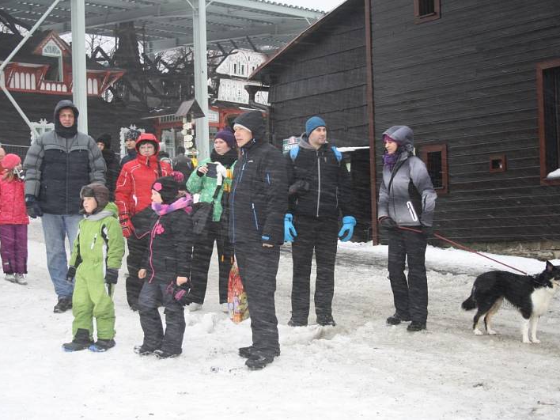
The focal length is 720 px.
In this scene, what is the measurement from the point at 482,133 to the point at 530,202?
171 centimetres

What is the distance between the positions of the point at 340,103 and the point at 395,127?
1116 centimetres

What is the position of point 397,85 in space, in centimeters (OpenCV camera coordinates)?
(256, -271, 1567)

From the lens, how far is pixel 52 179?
7942mm

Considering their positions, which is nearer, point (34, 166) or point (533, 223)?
point (34, 166)

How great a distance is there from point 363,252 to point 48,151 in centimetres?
794

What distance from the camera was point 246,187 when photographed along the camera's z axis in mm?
6018

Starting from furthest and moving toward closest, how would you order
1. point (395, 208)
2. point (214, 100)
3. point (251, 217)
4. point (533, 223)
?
1. point (214, 100)
2. point (533, 223)
3. point (395, 208)
4. point (251, 217)

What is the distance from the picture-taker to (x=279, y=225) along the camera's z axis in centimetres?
592

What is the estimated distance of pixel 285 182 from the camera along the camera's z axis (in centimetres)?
598

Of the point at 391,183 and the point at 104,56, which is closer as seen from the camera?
the point at 391,183

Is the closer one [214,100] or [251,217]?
[251,217]

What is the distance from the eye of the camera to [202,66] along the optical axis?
26.8 m

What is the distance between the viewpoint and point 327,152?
24.8 feet

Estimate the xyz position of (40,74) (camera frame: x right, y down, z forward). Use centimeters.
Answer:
(-921, -520, 2757)

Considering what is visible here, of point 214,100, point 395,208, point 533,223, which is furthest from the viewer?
point 214,100

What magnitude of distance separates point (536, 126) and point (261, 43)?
21722mm

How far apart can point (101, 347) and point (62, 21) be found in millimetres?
26015

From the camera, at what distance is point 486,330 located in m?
7.39

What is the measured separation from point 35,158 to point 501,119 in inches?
352

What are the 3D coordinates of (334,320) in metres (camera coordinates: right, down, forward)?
(0.59, 1.20, 7.80)

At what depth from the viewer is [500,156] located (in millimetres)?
13549

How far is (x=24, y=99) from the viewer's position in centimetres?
2749
